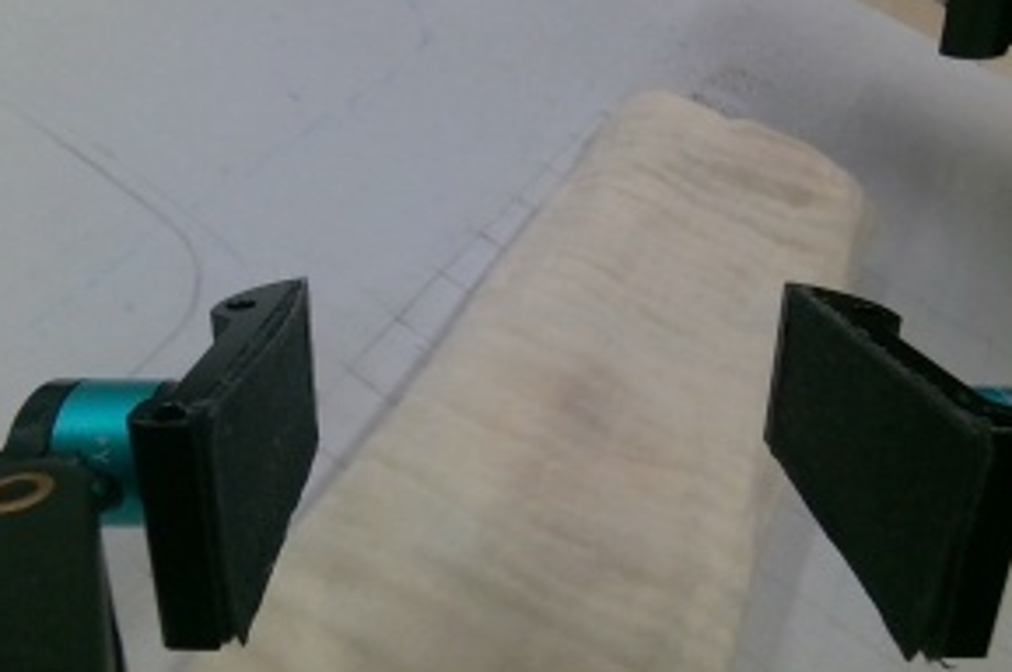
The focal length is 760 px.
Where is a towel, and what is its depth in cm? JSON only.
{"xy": [569, 456], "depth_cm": 16.2}
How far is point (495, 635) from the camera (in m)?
0.141
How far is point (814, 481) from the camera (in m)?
0.090
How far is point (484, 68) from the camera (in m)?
0.262
